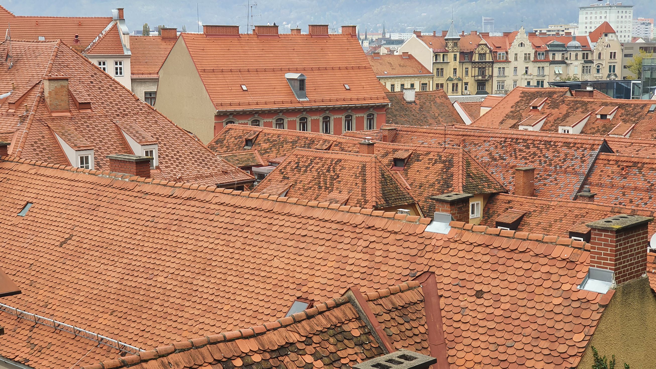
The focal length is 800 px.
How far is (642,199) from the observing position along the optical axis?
1361 inches

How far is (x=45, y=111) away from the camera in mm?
31406

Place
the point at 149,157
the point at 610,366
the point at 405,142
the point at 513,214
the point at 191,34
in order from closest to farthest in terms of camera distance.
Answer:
1. the point at 610,366
2. the point at 149,157
3. the point at 513,214
4. the point at 405,142
5. the point at 191,34

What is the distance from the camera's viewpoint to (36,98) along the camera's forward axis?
31.4 metres

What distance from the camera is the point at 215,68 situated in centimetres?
6203

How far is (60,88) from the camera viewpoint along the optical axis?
104 feet

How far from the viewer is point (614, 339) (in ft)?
42.8

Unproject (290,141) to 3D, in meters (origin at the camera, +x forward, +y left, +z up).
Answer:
(45.56, 2.14, 2.44)

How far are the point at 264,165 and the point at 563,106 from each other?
29599mm

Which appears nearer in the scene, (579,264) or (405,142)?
(579,264)

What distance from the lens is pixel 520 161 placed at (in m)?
40.7

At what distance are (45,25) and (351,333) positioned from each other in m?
62.0

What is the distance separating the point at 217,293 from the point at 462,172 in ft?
73.8

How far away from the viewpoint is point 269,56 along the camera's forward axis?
67.2 meters

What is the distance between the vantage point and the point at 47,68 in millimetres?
32625

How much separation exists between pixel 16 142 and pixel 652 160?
27.0 metres

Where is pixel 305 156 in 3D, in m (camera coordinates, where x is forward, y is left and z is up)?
(37.72, 1.05, 1.34)

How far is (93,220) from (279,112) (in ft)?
145

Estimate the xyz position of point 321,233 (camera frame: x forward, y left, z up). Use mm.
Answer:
(16531, 130, -1018)

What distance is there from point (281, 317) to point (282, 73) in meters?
52.7

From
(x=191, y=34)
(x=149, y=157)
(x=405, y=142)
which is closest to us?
(x=149, y=157)

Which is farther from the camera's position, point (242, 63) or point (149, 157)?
point (242, 63)

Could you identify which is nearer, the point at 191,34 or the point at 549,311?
the point at 549,311
